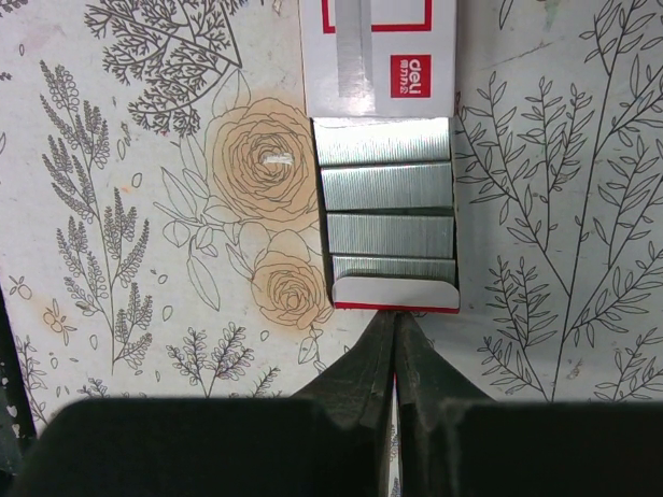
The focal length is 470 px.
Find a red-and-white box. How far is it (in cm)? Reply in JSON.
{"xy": [378, 43], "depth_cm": 11.2}
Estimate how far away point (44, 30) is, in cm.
13.6
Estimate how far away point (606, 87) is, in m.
0.12
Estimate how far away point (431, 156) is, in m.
0.12
